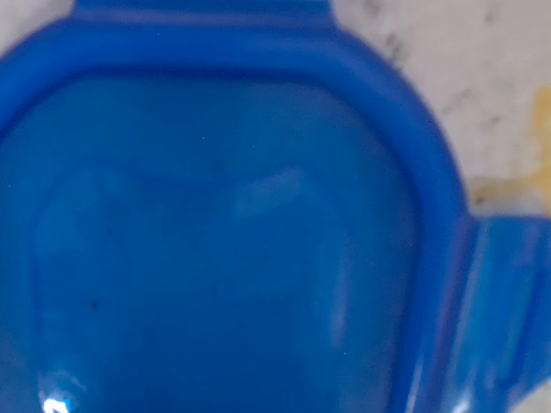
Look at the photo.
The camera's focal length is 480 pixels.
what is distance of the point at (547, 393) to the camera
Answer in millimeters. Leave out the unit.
99
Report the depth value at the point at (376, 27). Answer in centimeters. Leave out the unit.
8.1
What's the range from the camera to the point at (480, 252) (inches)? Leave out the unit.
3.3
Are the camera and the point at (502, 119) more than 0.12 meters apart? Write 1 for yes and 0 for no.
0
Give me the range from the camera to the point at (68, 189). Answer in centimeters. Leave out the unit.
7.0
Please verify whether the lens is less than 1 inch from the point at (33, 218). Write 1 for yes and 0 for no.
0
